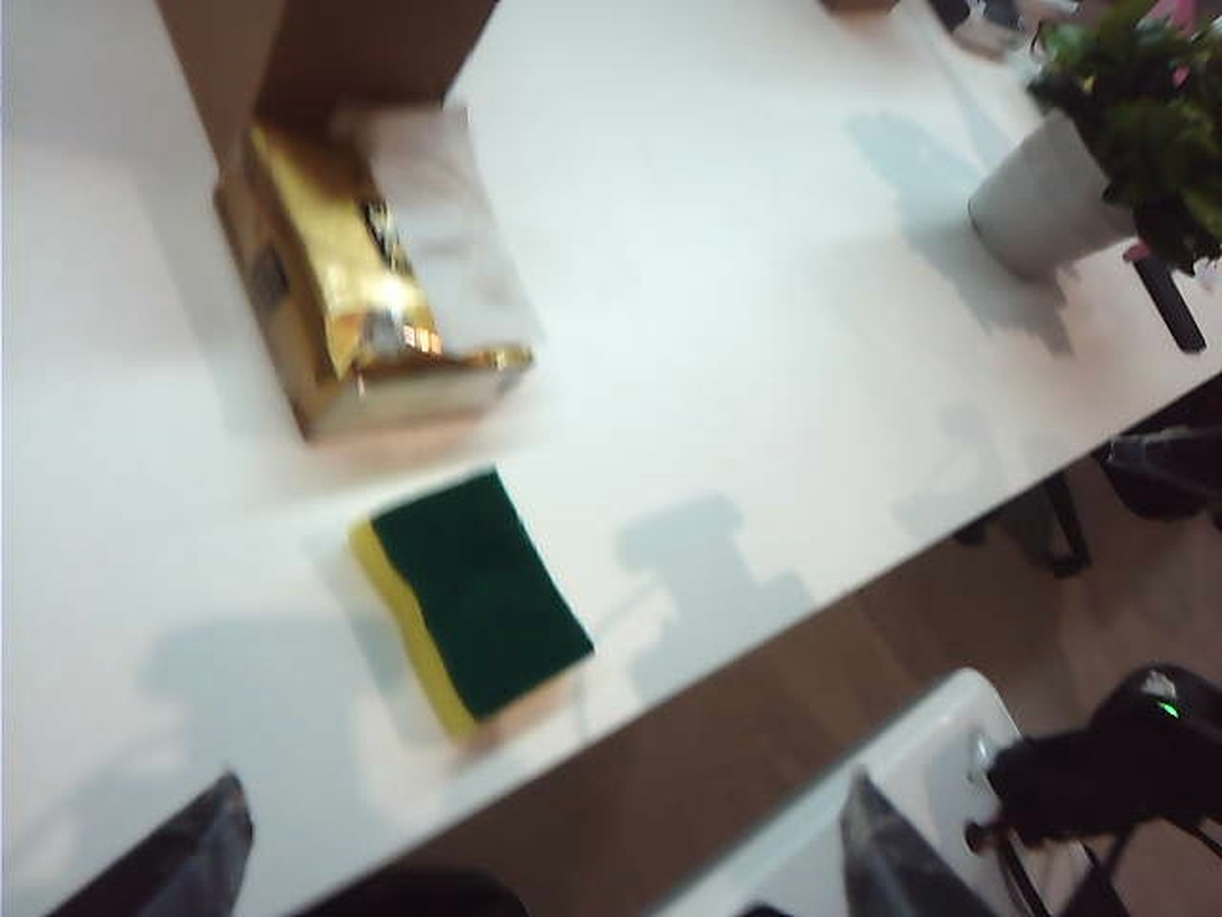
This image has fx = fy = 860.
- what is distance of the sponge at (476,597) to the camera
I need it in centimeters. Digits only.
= 37.8
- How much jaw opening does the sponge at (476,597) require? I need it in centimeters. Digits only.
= 7.0
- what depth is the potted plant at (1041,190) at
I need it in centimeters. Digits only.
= 86.4
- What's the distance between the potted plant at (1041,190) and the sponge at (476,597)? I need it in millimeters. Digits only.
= 755
